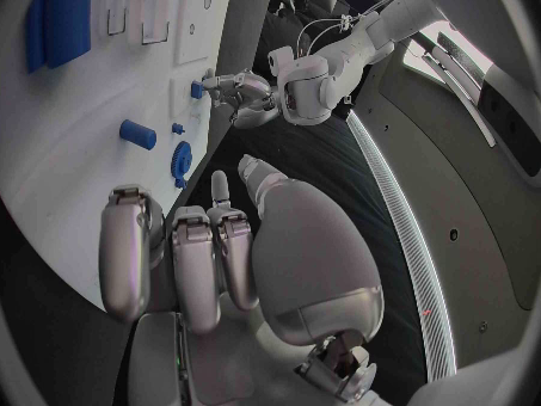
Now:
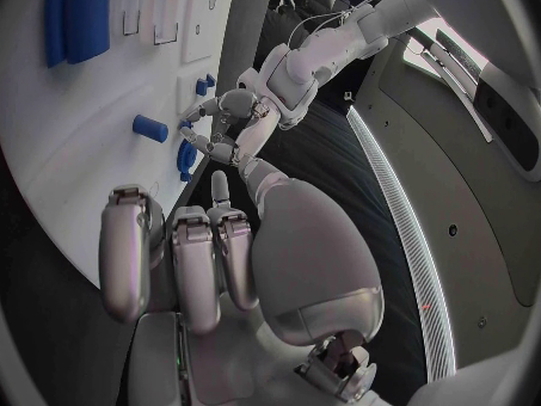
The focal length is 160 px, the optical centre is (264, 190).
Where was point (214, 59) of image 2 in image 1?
[210, 60]
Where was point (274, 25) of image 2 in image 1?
[273, 28]
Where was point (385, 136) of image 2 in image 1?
[385, 140]
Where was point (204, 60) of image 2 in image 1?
[200, 61]
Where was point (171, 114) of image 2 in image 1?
[164, 118]
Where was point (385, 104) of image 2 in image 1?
[385, 108]
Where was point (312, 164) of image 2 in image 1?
[311, 168]
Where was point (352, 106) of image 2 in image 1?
[352, 110]
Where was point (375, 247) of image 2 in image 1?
[375, 253]
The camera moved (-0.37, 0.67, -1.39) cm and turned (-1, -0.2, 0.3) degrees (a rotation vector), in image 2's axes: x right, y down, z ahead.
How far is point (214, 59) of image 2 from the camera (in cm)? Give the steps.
In image 1: (210, 60)
Lens distortion: too large to triangulate
Estimated depth ~ 28.7 cm
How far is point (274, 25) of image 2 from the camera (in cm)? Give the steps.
In image 1: (273, 28)
Lens distortion: small
Without the rotation = (273, 28) rotated by (1, 0.2, -0.3) degrees = (273, 22)
Disparity in y = 22 - 25 = -3 px, too small to triangulate
Estimated depth ~ 106.1 cm
